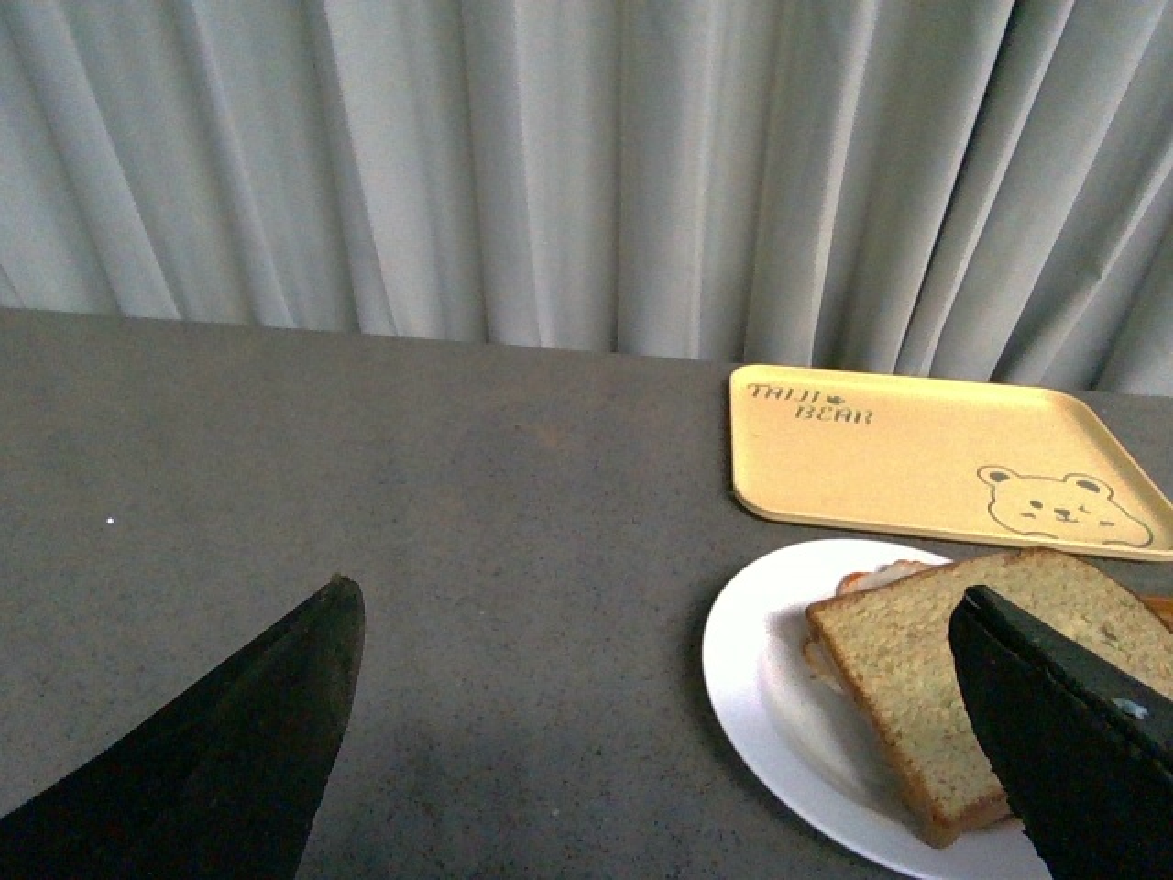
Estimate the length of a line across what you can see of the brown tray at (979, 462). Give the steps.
Physical size ≈ 31.2 cm
Edges: (731, 436), (1150, 481)
Size in the image = √((1150 − 731)² + (481 − 436)²) = 421 px
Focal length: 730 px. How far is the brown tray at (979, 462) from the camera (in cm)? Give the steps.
Distance = focal length × physical size / size in the image = 730 × 31.2 / 421 = 54.1 cm
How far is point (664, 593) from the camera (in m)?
0.44
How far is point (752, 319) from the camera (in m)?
0.71
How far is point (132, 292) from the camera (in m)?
0.75
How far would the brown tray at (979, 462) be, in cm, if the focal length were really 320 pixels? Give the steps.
Distance = focal length × physical size / size in the image = 320 × 31.2 / 421 = 23.7 cm
